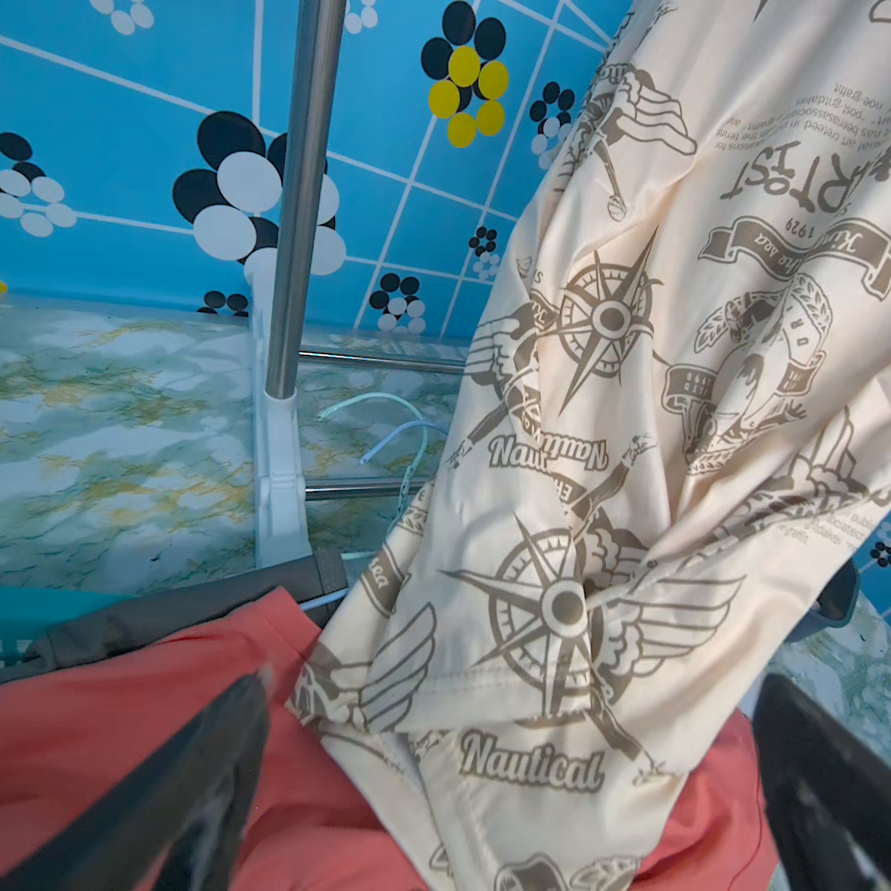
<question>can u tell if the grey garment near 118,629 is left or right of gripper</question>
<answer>Left</answer>
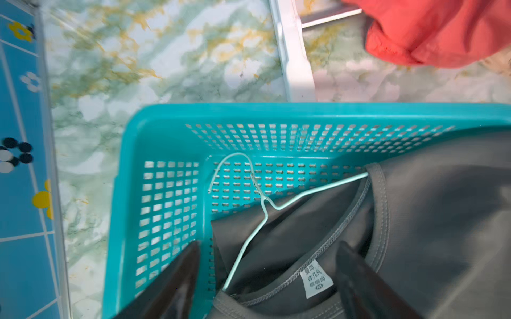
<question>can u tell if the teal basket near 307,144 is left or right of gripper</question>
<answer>Right</answer>
